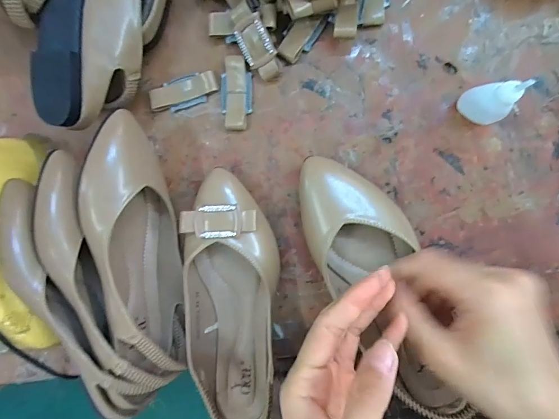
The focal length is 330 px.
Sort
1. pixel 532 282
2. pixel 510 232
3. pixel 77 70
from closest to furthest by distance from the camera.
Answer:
pixel 532 282 → pixel 77 70 → pixel 510 232

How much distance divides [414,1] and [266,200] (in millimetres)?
217

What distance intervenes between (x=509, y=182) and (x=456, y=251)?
0.243 feet

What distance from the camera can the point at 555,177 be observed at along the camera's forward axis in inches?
11.30

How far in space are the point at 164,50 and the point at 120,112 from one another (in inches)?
3.65

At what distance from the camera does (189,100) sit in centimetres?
31.9

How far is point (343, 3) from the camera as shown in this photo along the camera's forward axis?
10.72 inches

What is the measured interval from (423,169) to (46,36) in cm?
33.6

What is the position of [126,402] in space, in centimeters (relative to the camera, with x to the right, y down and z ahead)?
(-13.9, 17.5, 30.2)

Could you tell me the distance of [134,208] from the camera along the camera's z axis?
0.31m

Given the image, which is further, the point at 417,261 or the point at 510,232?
the point at 510,232

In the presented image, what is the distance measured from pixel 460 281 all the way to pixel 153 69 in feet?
1.03

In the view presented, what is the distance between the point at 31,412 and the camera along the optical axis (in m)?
1.31

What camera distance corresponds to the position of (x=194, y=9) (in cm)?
31.1

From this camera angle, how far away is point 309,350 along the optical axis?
19.0 centimetres

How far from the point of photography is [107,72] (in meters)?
0.28

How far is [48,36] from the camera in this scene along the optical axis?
270mm

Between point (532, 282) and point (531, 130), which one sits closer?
point (532, 282)

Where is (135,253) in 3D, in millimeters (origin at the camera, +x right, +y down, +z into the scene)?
(-136, 41, 314)

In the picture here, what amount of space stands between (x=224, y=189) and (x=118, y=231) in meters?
0.10

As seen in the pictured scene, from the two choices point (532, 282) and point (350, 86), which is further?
point (350, 86)

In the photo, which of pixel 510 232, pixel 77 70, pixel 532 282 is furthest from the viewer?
pixel 510 232

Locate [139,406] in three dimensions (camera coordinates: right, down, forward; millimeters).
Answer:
(-131, 184, 313)
